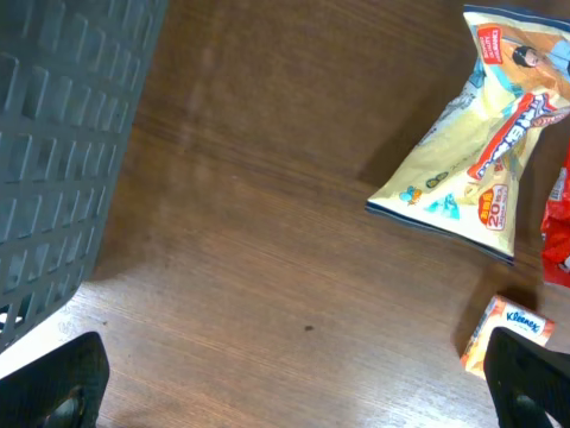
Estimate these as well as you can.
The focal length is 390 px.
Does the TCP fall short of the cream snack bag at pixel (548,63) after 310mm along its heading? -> no
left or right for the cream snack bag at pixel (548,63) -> right
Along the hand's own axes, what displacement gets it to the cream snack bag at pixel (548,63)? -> right 172mm, up 50mm, forward 213mm
